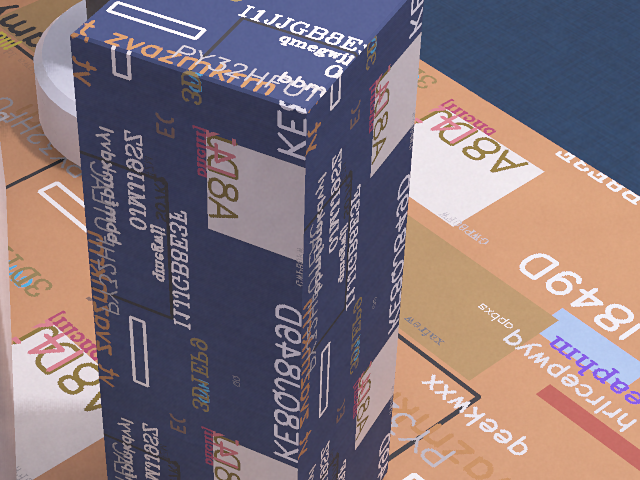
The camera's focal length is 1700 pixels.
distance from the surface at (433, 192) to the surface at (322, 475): 22cm.
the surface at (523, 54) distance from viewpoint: 197cm.
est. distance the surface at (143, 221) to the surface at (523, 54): 153cm.
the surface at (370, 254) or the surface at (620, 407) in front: The surface at (370, 254).
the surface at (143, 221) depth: 49cm.
